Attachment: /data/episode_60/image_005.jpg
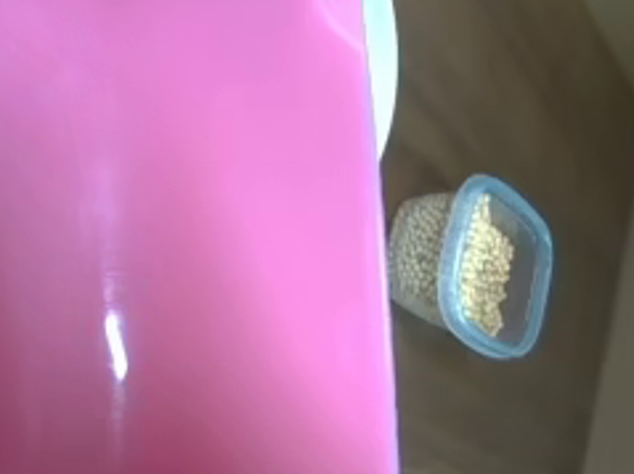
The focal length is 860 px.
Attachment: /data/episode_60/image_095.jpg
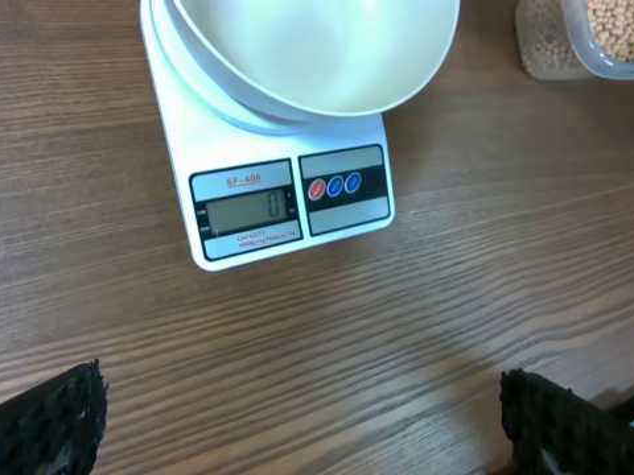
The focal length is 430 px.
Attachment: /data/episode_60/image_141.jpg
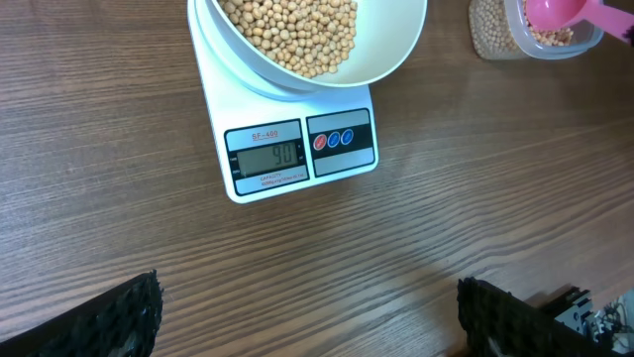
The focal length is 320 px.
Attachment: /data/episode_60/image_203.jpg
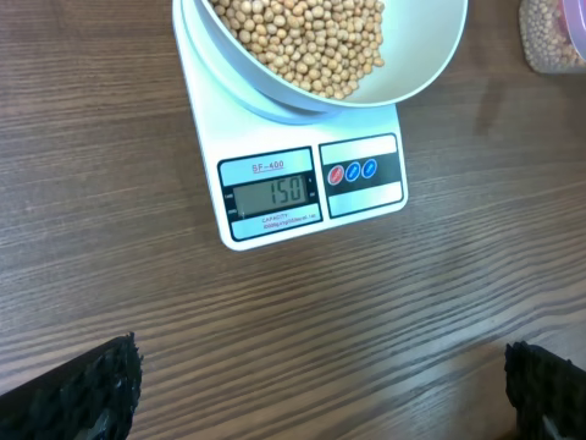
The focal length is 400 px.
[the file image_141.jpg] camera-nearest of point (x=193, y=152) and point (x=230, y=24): Point (x=230, y=24).
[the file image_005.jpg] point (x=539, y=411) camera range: 87.4 centimetres.
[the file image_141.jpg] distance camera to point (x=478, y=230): 39.9 centimetres.
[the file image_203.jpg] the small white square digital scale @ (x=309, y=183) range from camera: 28.6 centimetres.
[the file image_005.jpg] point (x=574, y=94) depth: 88.4 centimetres.
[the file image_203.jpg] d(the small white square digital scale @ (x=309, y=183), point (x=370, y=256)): 8.3 centimetres.
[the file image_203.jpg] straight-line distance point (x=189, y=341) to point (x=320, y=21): 22.5 centimetres.
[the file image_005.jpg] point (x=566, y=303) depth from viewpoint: 91.3 centimetres.
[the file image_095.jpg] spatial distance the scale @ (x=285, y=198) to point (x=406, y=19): 13.5 centimetres.
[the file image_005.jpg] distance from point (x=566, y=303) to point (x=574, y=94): 22.0 centimetres.
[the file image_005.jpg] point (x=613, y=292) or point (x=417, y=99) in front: Point (x=417, y=99).
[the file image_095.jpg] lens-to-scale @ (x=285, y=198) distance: 28.6 centimetres.
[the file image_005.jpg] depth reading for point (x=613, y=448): 98.2 centimetres.
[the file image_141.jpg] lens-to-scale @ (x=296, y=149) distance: 28.4 centimetres.
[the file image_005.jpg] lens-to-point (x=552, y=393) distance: 89.6 centimetres.
